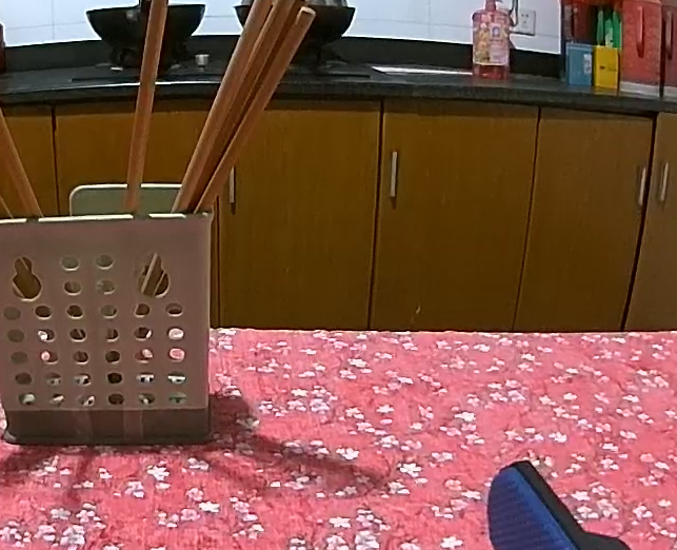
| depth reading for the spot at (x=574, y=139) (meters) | 1.61 |
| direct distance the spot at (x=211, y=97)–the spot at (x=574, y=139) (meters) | 0.93 |
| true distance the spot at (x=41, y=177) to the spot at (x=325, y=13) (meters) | 0.82 |
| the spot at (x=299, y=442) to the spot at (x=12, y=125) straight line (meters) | 1.27 |
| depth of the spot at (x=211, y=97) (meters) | 1.41 |
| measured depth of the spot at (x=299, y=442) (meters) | 0.39 |
